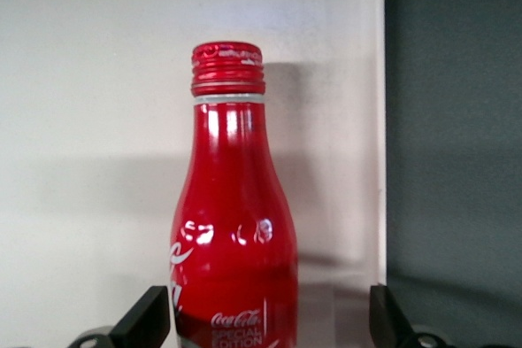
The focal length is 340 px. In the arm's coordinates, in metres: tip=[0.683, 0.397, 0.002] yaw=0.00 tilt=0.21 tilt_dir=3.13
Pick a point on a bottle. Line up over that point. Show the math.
Bottle: pixel (232, 255)
Going straight down, the gripper lands at: (265, 292)
Gap right in the image ≈ -0.003 m
Gap up in the image ≈ 0.029 m
Image right, in the arm's axes = (cos(yaw), sin(yaw)) = (cos(0.00), sin(0.00)) = (1.000, 0.000)
Image up, in the arm's axes = (-sin(yaw), cos(yaw)) = (0.000, 1.000)
Move = gap right × image right + gap up × image up = -0.003 × (1.000, 0.000) + 0.029 × (0.000, 1.000) = (-0.003, 0.029) m
Target = tip + move = (0.683, 0.397) + (-0.003, 0.029) = (0.680, 0.426) m
Distance to move = √((-0.003)² + 0.029²) = 0.029 m
Lined up already (within 0.02 m)? 0.029 ≥ 0.02, so no
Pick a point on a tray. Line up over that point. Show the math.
Tray: pixel (89, 95)
Going straight down, the gripper lands at: (265, 292)
Gap right in the image ≈ -0.106 m
Gap up in the image ≈ 0.095 m
Image right, in the arm's axes = (cos(yaw), sin(yaw)) = (cos(0.00), sin(0.00)) = (1.000, 0.000)
Image up, in the arm's axes = (-sin(yaw), cos(yaw)) = (0.000, 1.000)
Move = gap right × image right + gap up × image up = -0.106 × (1.000, 0.000) + 0.095 × (0.000, 1.000) = (-0.106, 0.095) m
Target = tip + move = (0.683, 0.397) + (-0.106, 0.095) = (0.577, 0.492) m
Distance to move = √((-0.106)² + 0.095²) = 0.142 m
Lined up already (within 0.02 m)? 0.142 ≥ 0.02, so no
